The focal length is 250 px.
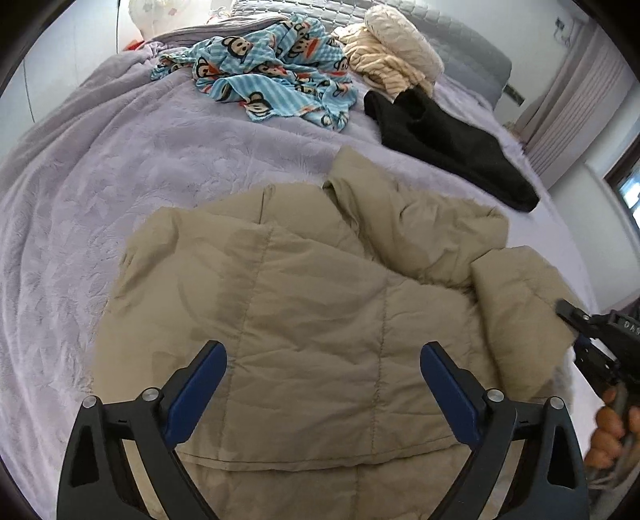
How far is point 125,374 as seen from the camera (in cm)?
11.0

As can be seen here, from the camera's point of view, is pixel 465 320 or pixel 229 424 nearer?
pixel 229 424

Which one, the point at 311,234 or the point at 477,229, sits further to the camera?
the point at 477,229

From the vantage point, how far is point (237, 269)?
16.5 centimetres

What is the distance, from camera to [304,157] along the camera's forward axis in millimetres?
279

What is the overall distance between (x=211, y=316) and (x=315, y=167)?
0.21 meters

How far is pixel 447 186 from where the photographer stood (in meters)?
0.36

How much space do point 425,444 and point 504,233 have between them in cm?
25.0

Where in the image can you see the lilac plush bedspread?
(100, 168)

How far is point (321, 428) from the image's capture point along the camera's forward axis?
0.441ft

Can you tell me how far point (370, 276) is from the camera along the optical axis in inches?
7.68

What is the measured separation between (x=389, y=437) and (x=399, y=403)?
0.086 feet

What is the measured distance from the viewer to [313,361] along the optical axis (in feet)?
0.50

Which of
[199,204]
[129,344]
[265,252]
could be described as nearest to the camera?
[129,344]

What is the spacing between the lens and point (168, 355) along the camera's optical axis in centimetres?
12.7

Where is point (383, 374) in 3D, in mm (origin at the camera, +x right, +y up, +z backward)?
(43, -71, -160)

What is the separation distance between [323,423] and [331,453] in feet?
0.08

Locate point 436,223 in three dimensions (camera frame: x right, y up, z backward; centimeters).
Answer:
(11.4, 4.9, -22.5)
